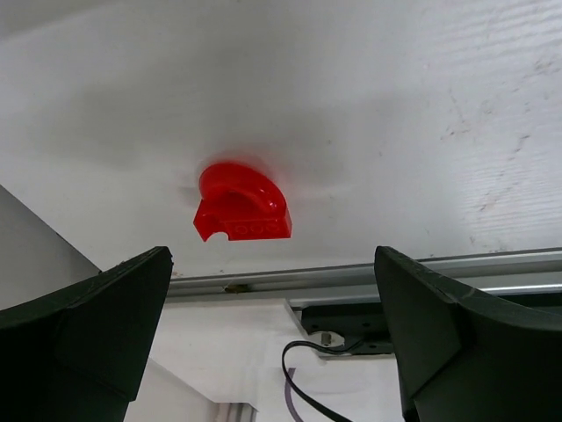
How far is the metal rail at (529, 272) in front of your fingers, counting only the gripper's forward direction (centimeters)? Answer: About 2.1 cm.
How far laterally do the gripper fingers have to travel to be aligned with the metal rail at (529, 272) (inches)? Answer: Looks like 6.1 in to the right.
